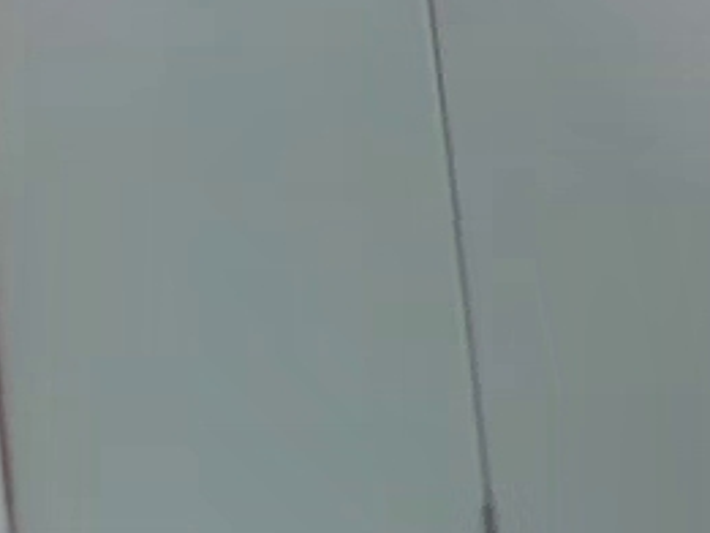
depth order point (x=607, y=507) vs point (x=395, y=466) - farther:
point (x=395, y=466)
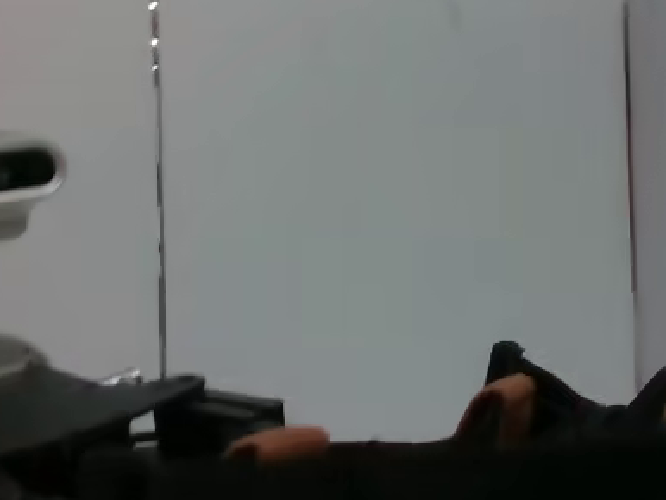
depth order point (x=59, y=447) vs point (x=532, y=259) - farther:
point (x=532, y=259)
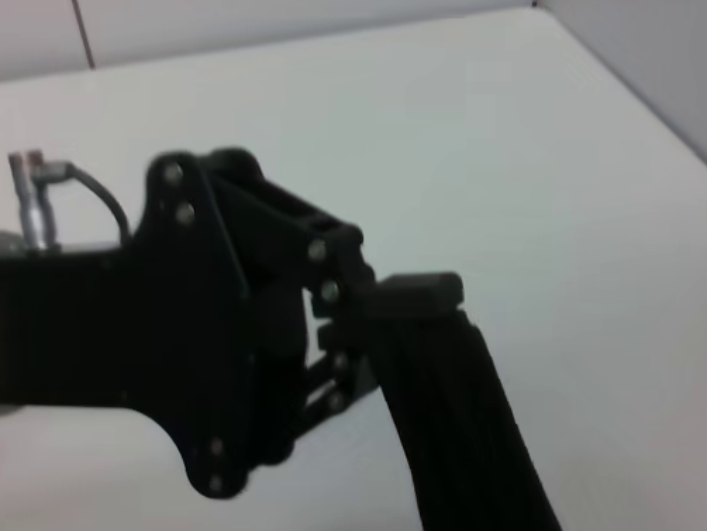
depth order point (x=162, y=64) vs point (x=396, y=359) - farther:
point (x=162, y=64)
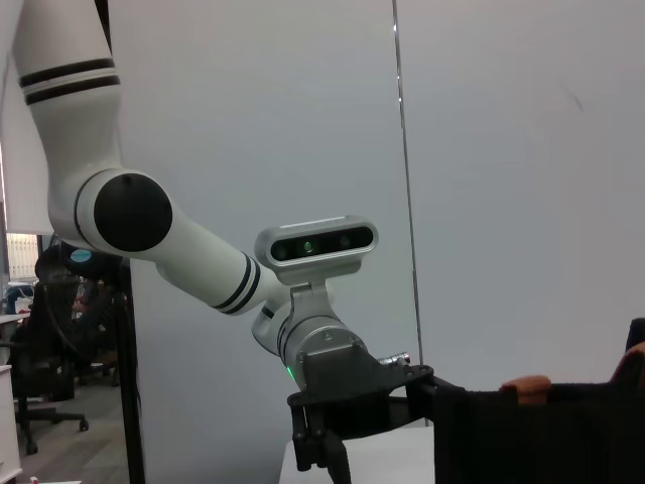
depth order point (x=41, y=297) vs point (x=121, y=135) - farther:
point (x=41, y=297)
